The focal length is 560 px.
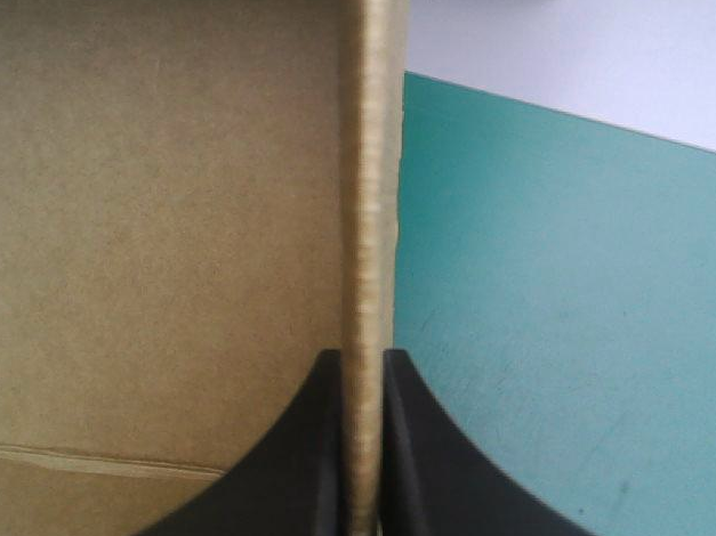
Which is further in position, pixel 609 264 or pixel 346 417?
pixel 609 264

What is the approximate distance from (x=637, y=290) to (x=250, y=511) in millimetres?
520

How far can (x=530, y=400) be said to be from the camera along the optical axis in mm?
475

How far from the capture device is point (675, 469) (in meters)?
0.436

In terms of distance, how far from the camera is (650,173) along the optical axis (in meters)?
0.578

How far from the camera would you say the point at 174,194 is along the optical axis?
0.179 metres

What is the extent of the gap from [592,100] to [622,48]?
64 millimetres

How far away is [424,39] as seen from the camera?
2.245ft

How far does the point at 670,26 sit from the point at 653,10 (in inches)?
1.01

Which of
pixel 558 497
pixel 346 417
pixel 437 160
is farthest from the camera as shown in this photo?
pixel 437 160

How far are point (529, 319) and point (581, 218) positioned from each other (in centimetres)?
12.6

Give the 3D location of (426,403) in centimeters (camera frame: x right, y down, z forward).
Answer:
(1.1, 2.3, 9.6)

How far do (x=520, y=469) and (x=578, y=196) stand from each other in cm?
27.7

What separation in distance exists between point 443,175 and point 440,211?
0.157 feet

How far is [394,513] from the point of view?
8.3 centimetres

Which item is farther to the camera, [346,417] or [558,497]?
[558,497]

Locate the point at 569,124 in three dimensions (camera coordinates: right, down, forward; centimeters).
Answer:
(23.4, -15.9, 62.3)

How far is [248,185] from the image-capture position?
177 millimetres

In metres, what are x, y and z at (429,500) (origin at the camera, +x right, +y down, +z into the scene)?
(0.009, 0.028, 0.070)

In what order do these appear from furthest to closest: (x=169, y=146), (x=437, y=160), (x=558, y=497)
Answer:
(x=437, y=160)
(x=558, y=497)
(x=169, y=146)

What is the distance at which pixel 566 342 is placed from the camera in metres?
0.497

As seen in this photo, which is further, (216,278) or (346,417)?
(216,278)

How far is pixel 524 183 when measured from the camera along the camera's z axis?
23.15 inches
